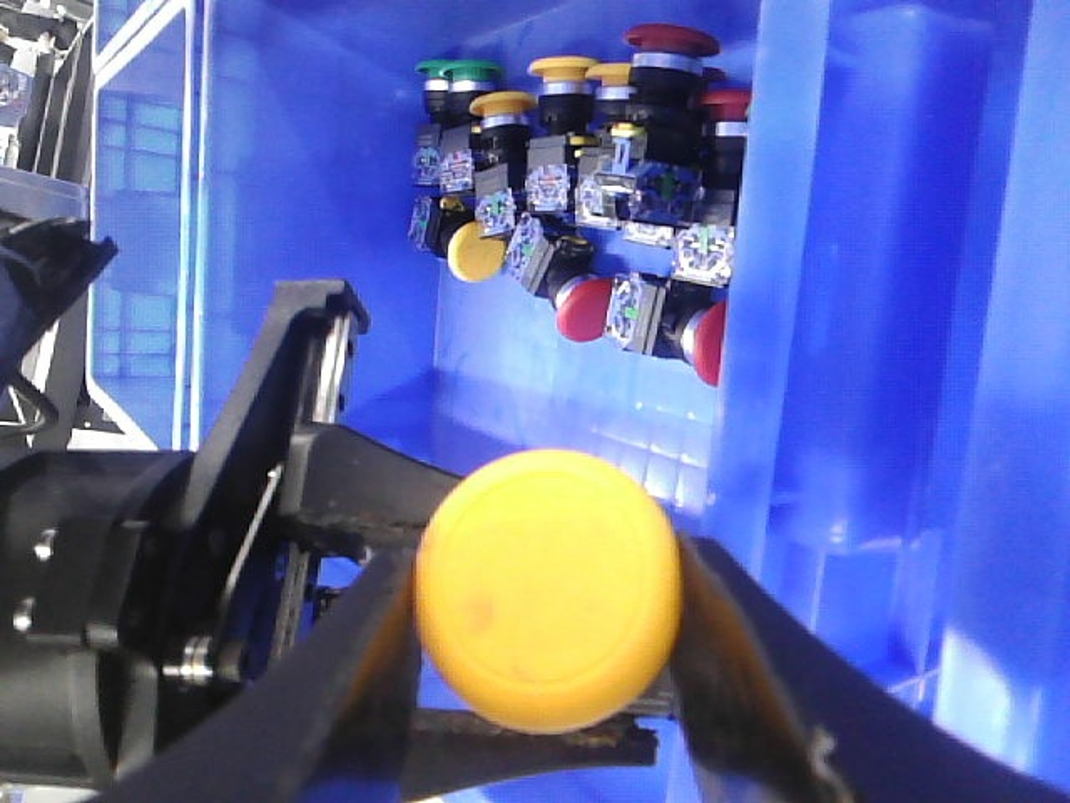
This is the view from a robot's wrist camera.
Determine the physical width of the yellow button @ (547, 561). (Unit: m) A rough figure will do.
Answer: Around 0.03 m.
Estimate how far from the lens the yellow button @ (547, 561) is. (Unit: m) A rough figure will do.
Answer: Around 0.09 m.
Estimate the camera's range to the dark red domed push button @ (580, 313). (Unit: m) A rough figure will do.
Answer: Around 0.39 m.
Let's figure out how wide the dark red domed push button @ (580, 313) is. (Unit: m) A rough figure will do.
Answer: Around 0.02 m.
